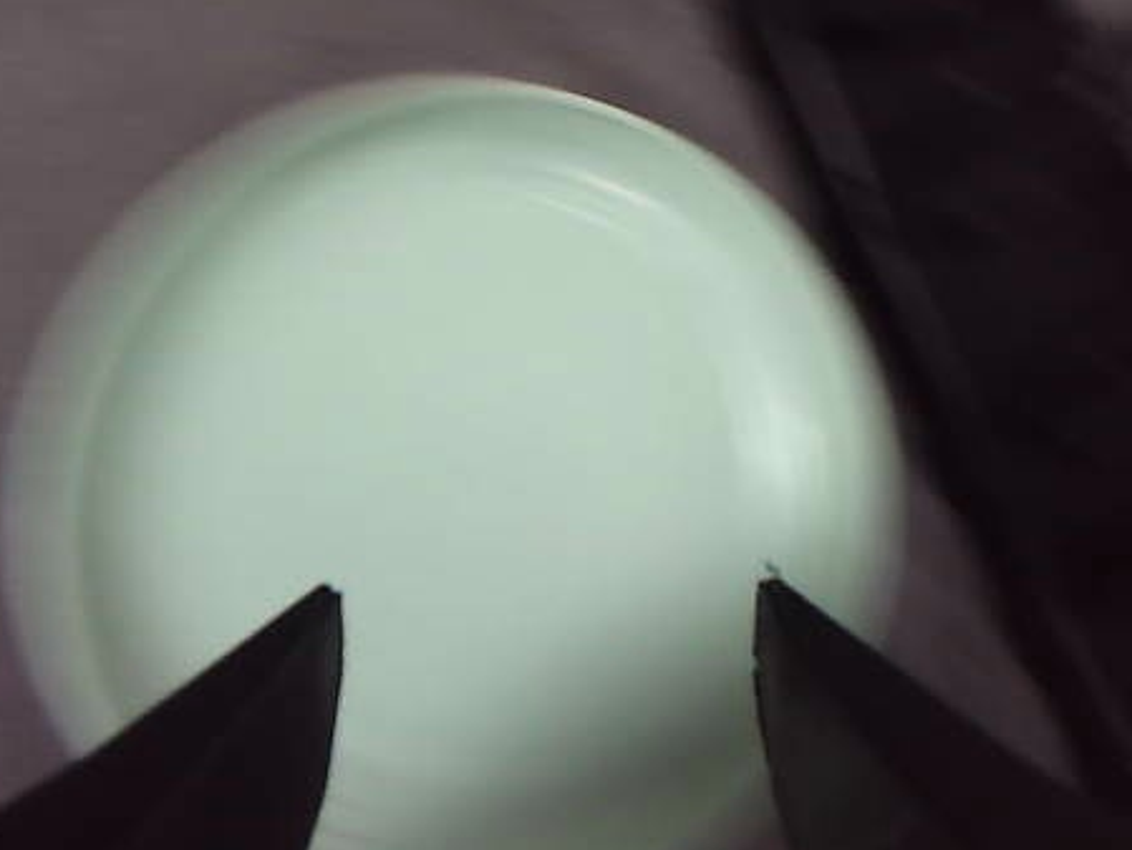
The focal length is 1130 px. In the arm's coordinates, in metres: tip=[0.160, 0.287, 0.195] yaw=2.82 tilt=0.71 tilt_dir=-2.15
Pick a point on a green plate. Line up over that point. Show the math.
Green plate: at (462, 351)
Going straight down, the gripper lands at: (395, 671)
Gap right in the image ≈ 0.013 m
Gap up in the image ≈ 0.082 m
Image right, in the arm's axes = (cos(yaw), sin(yaw)) = (cos(2.82), sin(2.82)) = (-0.949, 0.316)
Image up, in the arm's axes = (-sin(yaw), cos(yaw)) = (-0.316, -0.949)
Move = gap right × image right + gap up × image up = 0.013 × (-0.949, 0.316) + 0.082 × (-0.316, -0.949) = (-0.038, -0.074) m
New position = tip + move = (0.160, 0.287) + (-0.038, -0.074) = (0.122, 0.213) m
Distance to move = √((-0.038)² + (-0.074)²) = 0.083 m
Lined up to begin with (within 0.02 m)? 0.083 ≥ 0.02, so no
